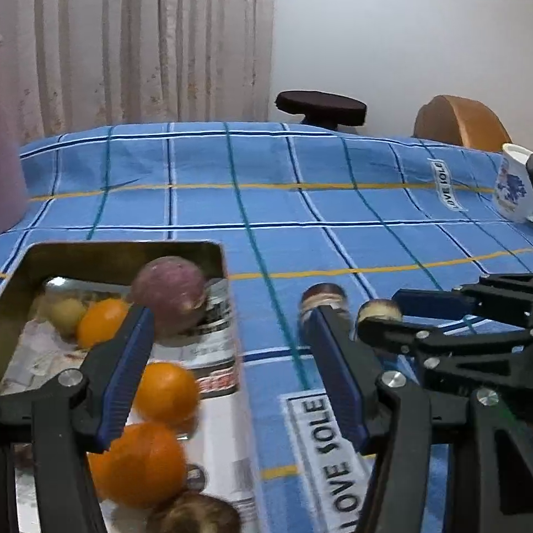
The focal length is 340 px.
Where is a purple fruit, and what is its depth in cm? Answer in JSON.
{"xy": [171, 286], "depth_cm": 20.0}
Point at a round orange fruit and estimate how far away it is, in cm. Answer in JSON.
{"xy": [141, 472], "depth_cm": 10.7}
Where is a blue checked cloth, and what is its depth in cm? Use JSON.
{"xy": [303, 206], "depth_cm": 38.0}
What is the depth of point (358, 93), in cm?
234.4
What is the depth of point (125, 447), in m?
0.112
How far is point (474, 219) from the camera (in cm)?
37.7
